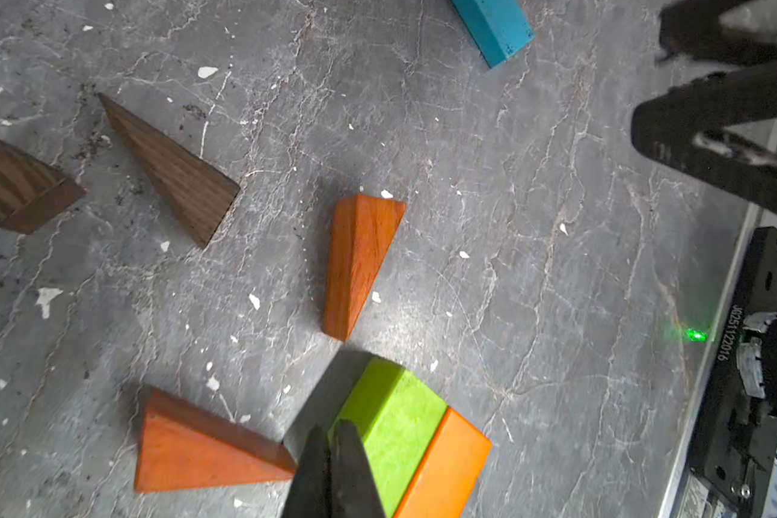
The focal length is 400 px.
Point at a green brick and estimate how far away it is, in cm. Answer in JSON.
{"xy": [395, 410], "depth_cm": 16.6}
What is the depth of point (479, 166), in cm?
23.3
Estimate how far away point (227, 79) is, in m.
0.187
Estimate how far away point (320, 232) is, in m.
0.195
